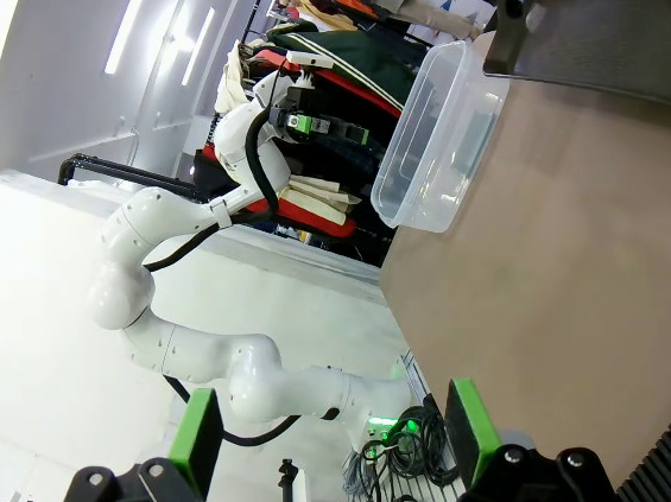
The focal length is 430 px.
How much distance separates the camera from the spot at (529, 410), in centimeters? Estimated at 39.3 centimeters.
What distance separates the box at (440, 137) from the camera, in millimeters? About 622 millimeters.
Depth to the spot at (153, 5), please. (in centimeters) Roughly 305.1 centimeters.
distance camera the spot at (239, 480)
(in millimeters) It's about 2303 millimeters away.
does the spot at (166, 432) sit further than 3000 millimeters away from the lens no
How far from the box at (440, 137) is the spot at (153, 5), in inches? Approximately 140.3 inches.
